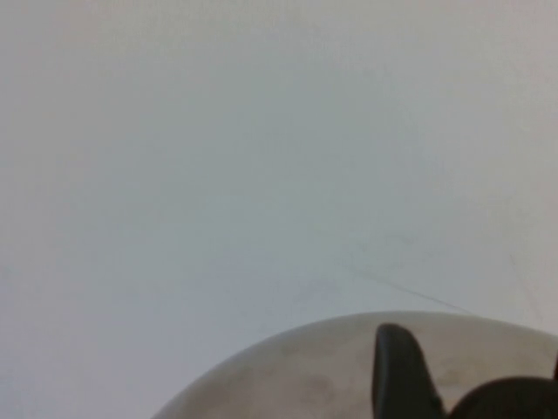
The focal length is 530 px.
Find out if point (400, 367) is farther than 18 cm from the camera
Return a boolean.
False
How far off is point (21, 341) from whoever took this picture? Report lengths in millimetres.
549 mm
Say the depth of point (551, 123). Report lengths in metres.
0.378 m
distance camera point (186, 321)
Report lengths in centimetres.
50.1 cm
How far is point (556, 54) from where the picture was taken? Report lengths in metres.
0.363 m
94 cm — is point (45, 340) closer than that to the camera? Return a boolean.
True
